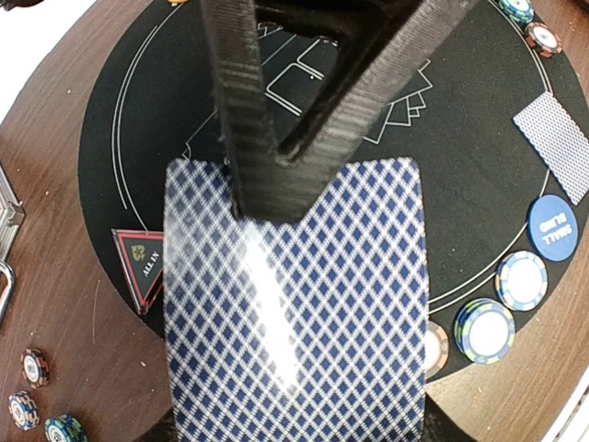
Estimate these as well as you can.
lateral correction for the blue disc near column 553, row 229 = Right
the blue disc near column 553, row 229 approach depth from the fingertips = 9.6 cm
